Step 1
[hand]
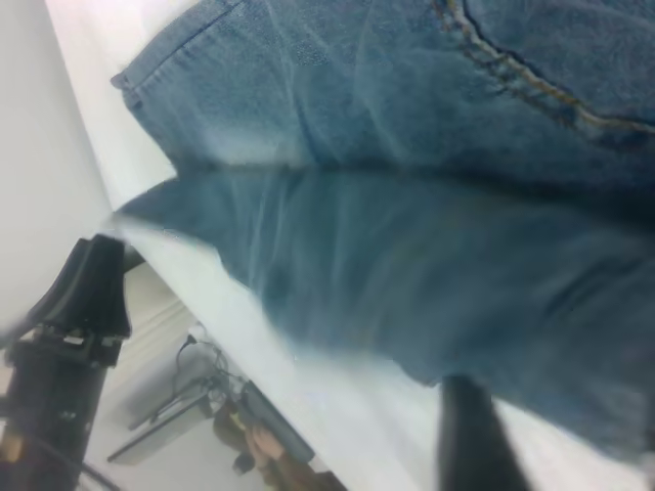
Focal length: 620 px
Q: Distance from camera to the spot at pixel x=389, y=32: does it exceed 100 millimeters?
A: Yes
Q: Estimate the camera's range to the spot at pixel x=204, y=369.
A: 2560 millimeters
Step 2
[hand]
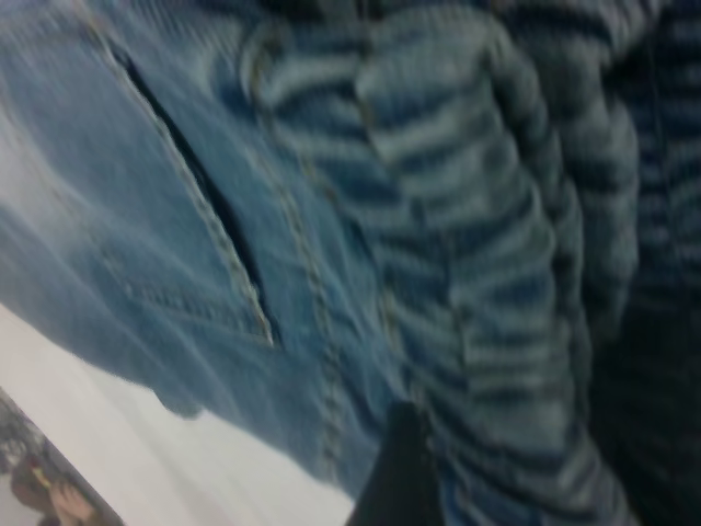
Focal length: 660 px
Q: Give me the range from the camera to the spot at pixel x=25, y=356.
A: 688 millimeters
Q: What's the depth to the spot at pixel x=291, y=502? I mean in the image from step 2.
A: 415 millimeters
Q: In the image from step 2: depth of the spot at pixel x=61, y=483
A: 2142 millimeters
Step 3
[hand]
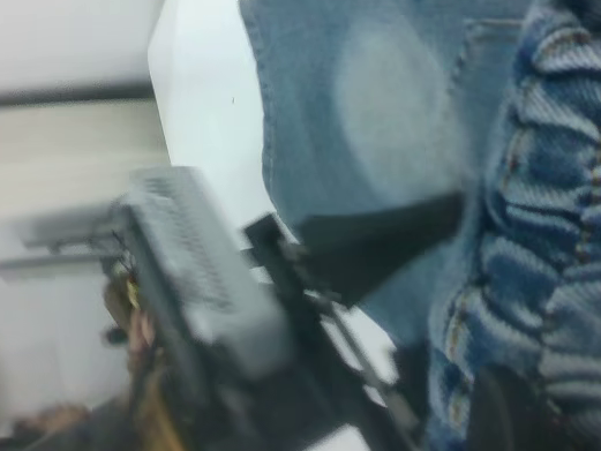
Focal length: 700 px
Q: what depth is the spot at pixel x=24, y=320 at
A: 2908 millimeters
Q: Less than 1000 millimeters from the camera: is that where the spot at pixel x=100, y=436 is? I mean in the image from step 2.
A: Yes
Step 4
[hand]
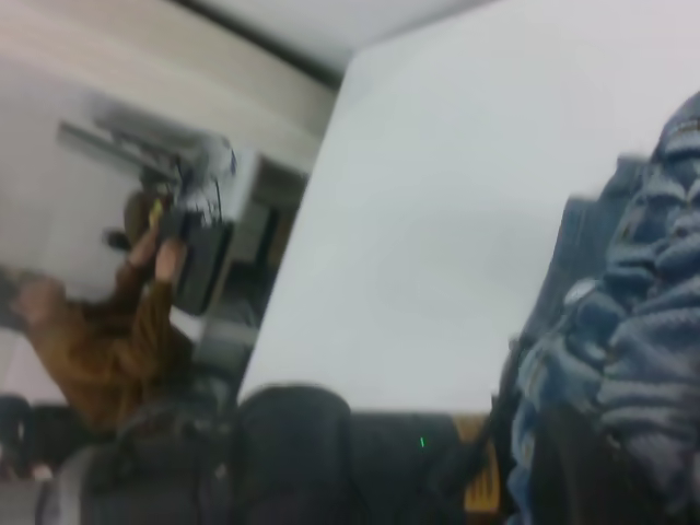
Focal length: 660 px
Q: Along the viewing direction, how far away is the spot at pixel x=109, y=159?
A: 2659 millimeters
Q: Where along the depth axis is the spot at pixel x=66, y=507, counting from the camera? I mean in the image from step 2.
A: 2276 millimeters
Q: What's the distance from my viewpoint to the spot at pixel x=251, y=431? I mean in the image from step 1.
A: 2451 millimeters
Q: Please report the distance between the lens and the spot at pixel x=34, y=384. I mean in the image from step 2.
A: 749 millimeters
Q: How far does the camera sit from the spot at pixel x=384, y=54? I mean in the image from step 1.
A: 209 millimeters
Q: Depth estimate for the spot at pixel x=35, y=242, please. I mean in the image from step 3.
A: 2535 millimeters
